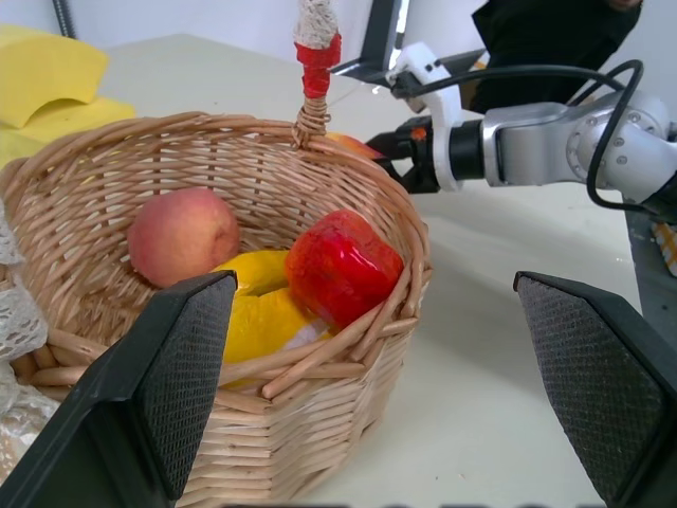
[INFO] depth at the yellow fruit at (x=259, y=307): 20.6cm.
[INFO] the spot at pixel (x=112, y=206) camera depth: 25.7cm.
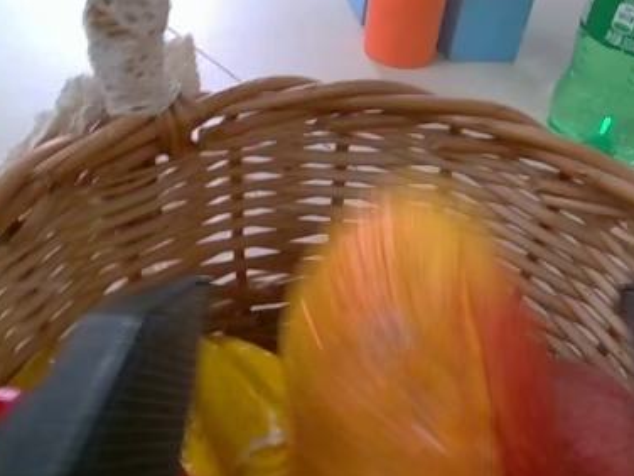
[INFO] depth at the pink-red peach at (x=606, y=463): 14.6cm.
[INFO] the spot at pixel (x=459, y=389) camera depth: 10.8cm.
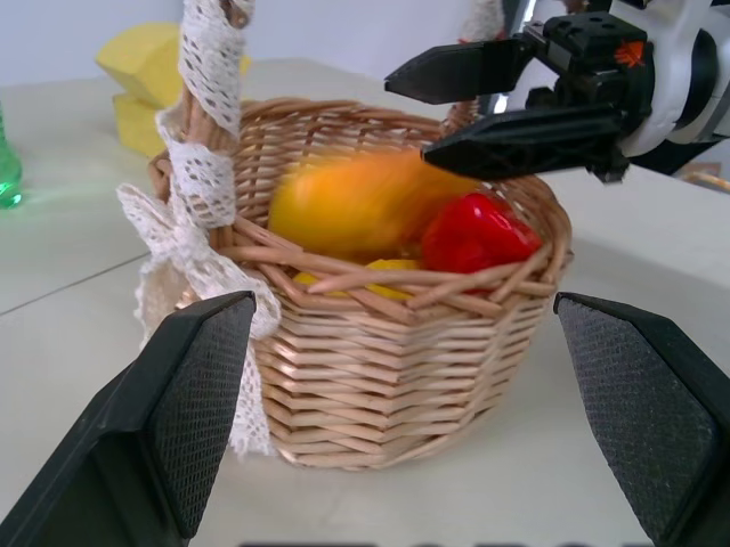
[INFO] depth at the spot at pixel (x=249, y=417): 18.1cm.
[INFO] the mango at (x=364, y=204) camera depth: 21.2cm.
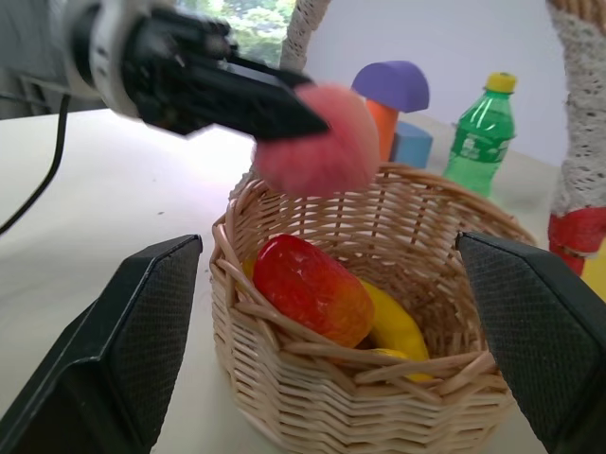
[INFO] depth at the spot at pixel (x=130, y=292): 6.6cm.
[INFO] the spot at pixel (x=247, y=352) camera depth: 17.5cm.
